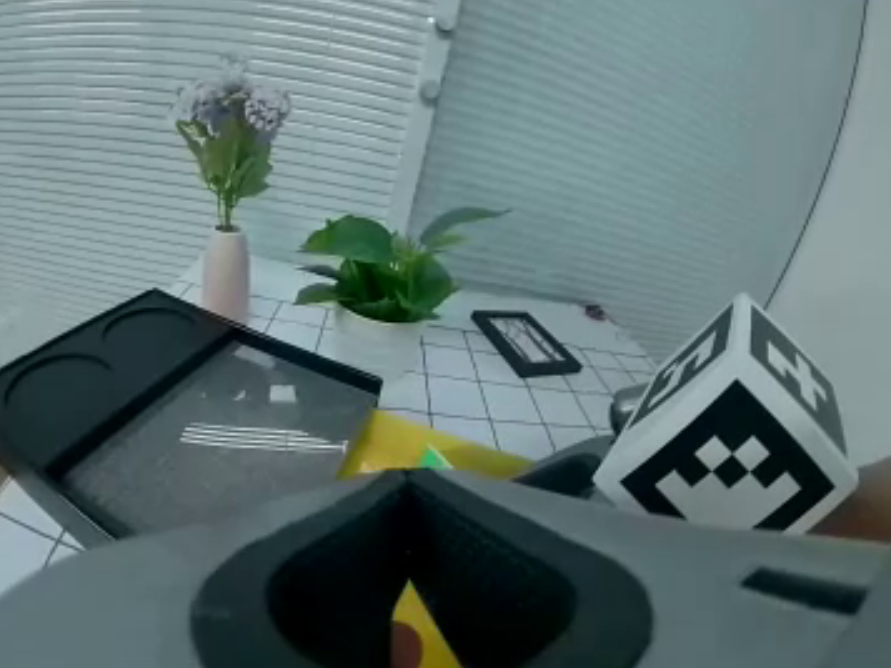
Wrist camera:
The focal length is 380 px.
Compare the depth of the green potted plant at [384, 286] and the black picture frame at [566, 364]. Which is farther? the black picture frame
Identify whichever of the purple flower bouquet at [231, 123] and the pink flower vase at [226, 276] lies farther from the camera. the pink flower vase
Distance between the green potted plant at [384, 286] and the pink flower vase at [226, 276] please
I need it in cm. 19.2 cm
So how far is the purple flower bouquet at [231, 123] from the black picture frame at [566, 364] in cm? 53.1 cm
